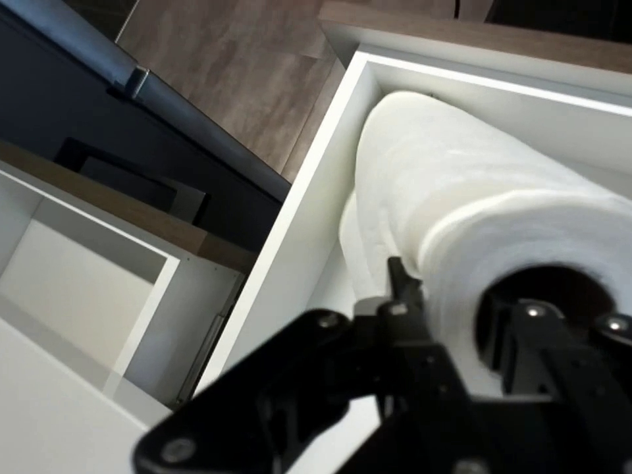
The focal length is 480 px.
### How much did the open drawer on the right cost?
I can't tell from the photo how much the drawer cost.

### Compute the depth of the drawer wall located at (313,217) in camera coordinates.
379 millimeters.

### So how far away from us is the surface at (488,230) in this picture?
137 millimeters.

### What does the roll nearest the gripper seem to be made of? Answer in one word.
Paper

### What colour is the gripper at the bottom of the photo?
The gripper is black.

